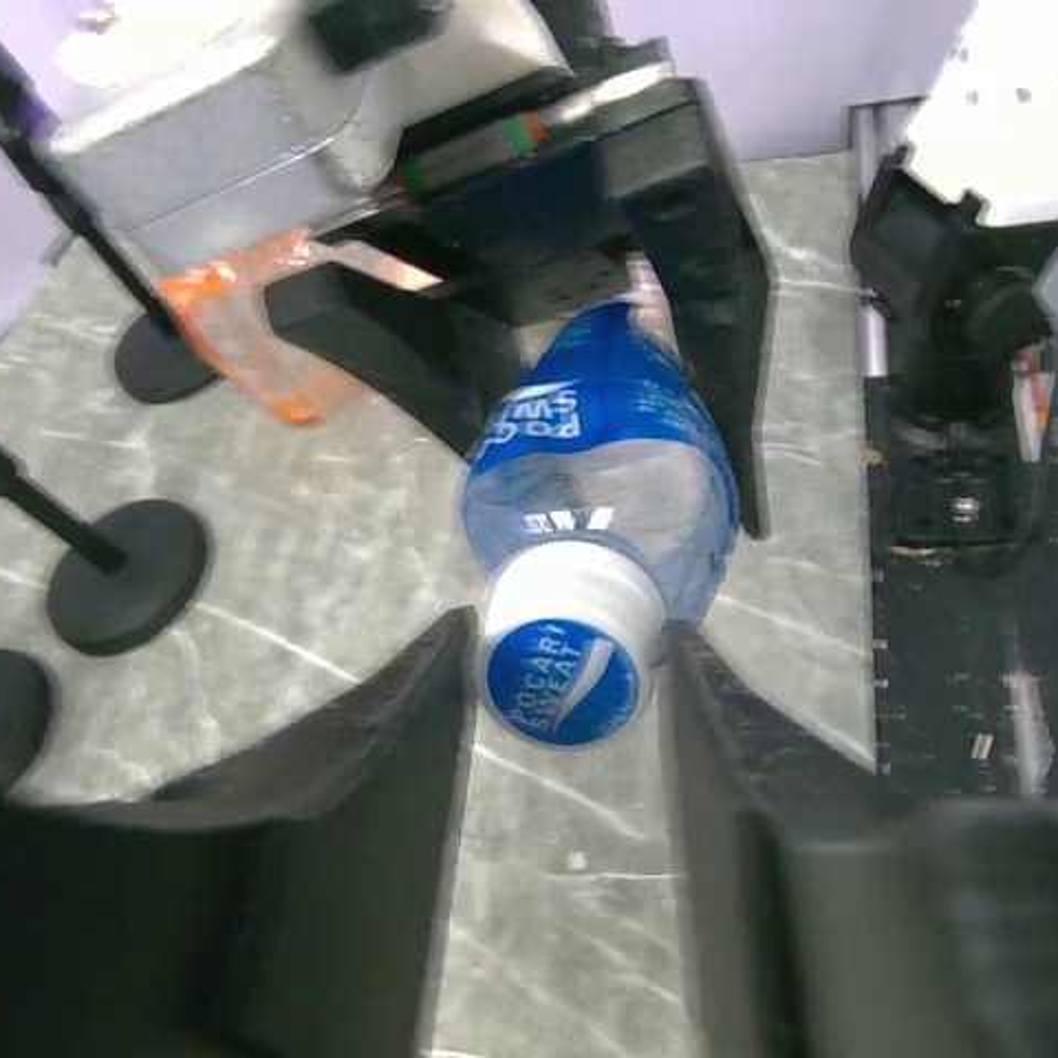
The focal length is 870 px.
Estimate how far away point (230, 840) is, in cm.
5.3
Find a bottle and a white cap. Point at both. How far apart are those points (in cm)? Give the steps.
Bottle: pixel (600, 505), depth ~ 16.6 cm
White cap: pixel (576, 616), depth ~ 13.2 cm
Difference across the image ~ 1.8 cm
Depth difference = 16.6 - 13.2 = 3.4 cm
Straight-line distance = sqrt(difference across the image**2 + depth difference**2) = sqrt(1.8**2 + 3.4**2) = 3.8 cm
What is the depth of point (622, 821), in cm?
40.6
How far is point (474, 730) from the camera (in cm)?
44.6
